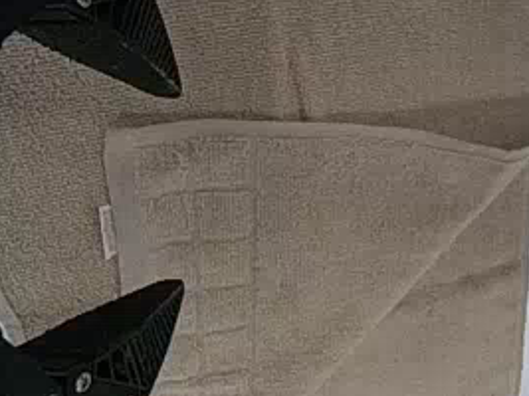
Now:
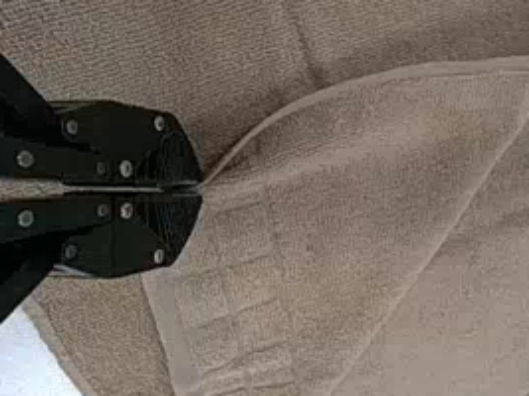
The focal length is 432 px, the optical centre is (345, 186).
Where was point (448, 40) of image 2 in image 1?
[429, 122]
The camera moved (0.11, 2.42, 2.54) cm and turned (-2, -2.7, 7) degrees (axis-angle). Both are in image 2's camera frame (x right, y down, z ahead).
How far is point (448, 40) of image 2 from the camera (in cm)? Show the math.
In image 1: (429, 122)
Lens distortion: small
Corrected for the turn = (429, 122) rotated by (2, 2.7, -7) degrees = (441, 95)
Parallax in y = 95 - 40 = 55 px
Pixels from centre = 95 - 186 = -91 px
Depth = (focal length × move down - pixels from centre × move ahead) / parallax = (432 × 2.42 - (-91) × 2.54) / 55 = (1045.44 - (-231.14)) / 55 = 1276.58 / 55 = 23.2 cm
